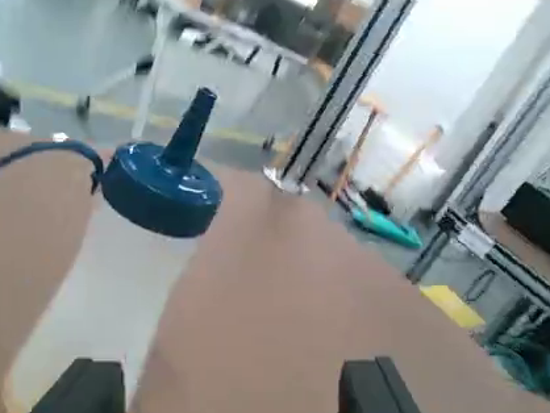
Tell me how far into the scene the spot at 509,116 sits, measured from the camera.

Around 11.7 feet

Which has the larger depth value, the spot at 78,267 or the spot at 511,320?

The spot at 511,320

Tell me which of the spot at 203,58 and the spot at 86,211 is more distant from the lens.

The spot at 203,58

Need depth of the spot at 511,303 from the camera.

Around 7.6 feet

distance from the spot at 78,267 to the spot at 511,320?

Around 8.0 feet

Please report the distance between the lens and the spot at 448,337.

Around 2.0 feet

